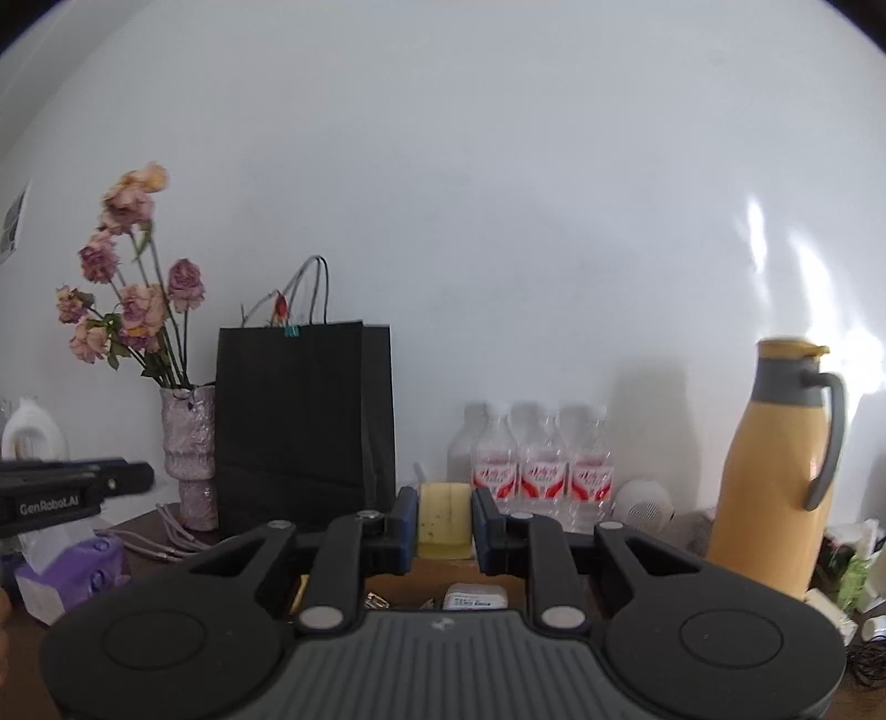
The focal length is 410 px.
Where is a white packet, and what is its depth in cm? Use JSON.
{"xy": [475, 597], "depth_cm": 38.0}
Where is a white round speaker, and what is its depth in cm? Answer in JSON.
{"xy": [646, 505], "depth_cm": 45.5}
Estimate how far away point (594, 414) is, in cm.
49.5
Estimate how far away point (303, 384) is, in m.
0.50
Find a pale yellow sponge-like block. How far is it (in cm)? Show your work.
Position in the image: (443, 518)
Edges: (444, 560), (446, 482)
Apparent size = sqrt((446 - 444)**2 + (560 - 482)**2) = 78 px
True size ~ 2.5 cm
Distance = focal length * true size / apparent size = 410 * 2.5 / 78 = 13.1 cm
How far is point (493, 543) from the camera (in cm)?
9.6
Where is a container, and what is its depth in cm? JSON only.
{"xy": [410, 587], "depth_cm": 41.5}
